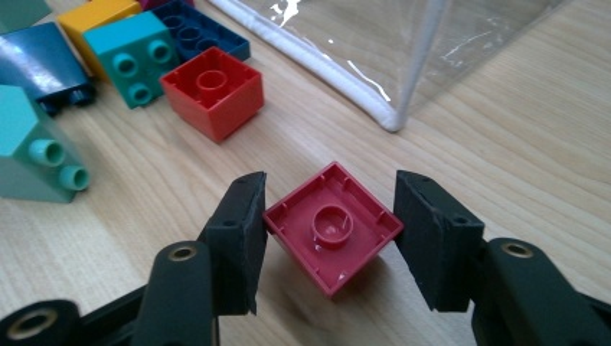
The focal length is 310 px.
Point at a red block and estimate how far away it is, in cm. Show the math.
Position in the image: (212, 87)
Edge pixels: (182, 117), (245, 65)
Apparent span = sqrt((245 - 182)^2 + (117 - 65)^2) = 82 px
Physical span: about 3.7 cm
Distance = focal length * physical span / apparent span = 310 * 3.7 / 82 = 14.0 cm
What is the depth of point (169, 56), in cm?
14.5
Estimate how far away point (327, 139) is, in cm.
14.7
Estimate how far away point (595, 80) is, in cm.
17.7
